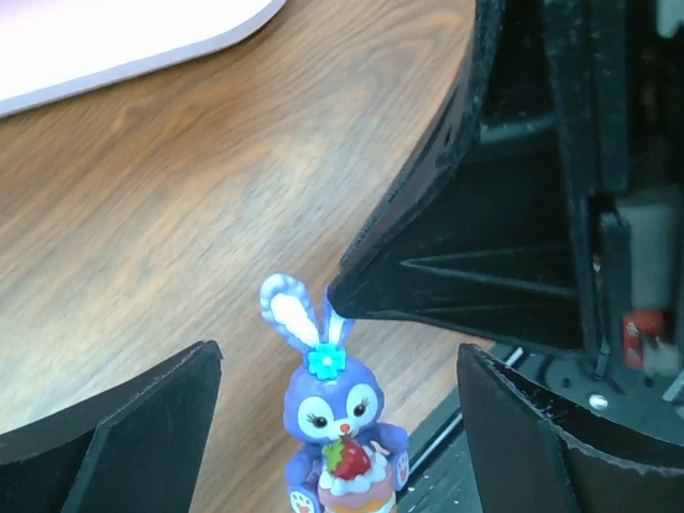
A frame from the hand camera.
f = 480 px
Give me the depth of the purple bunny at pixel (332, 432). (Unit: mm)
164 mm
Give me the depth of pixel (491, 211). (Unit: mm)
111 mm
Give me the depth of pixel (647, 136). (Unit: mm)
76 mm
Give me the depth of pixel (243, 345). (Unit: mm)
279 mm
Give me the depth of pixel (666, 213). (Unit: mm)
79 mm
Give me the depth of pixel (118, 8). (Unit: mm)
274 mm
